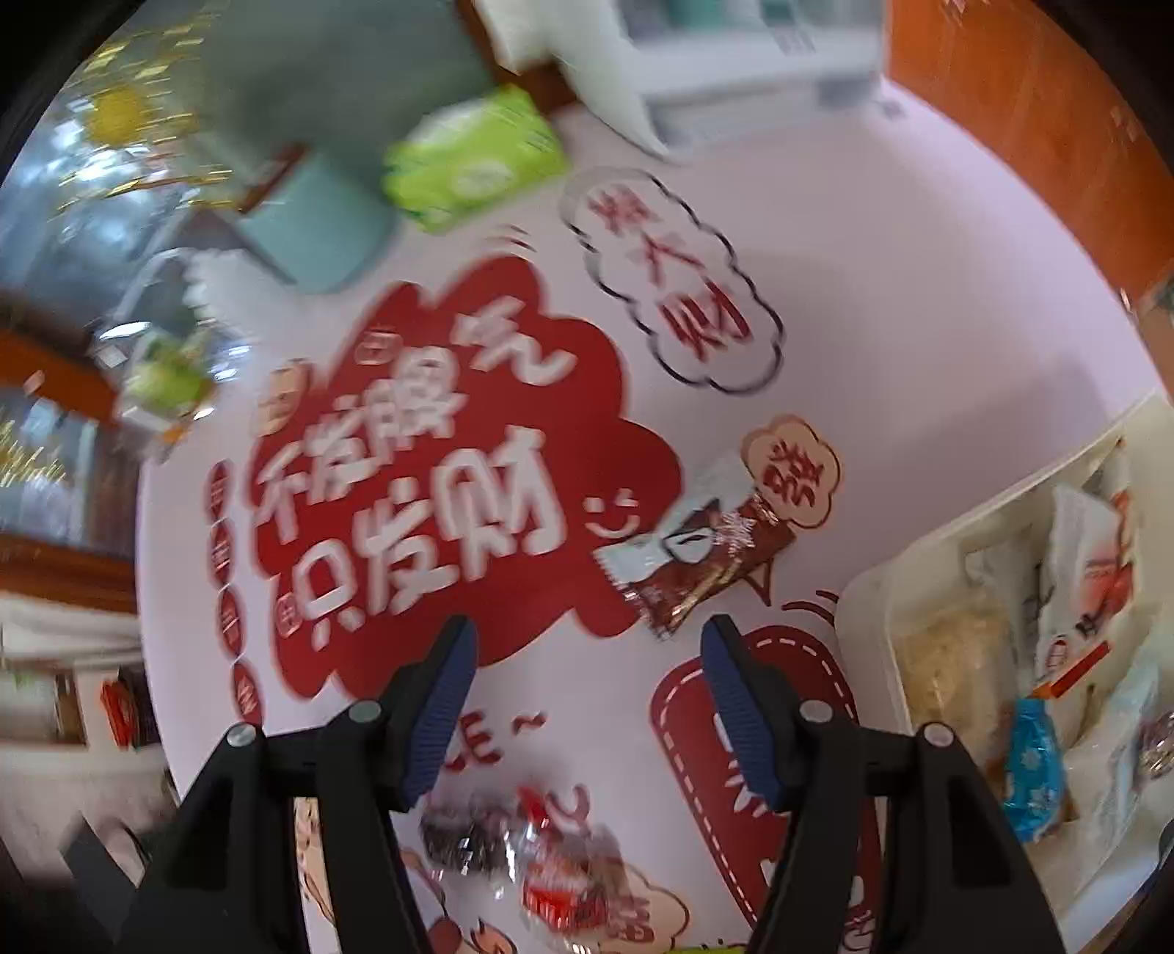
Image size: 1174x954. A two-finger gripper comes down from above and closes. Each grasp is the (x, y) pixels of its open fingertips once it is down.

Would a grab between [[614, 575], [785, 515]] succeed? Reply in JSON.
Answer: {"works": false, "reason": "slips"}

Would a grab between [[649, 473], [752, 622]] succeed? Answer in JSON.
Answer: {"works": true}

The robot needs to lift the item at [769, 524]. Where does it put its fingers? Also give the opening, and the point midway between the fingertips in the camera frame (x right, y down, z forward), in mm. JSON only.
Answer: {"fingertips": [[656, 490], [742, 608]], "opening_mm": 68, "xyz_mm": [51, 20, 201]}

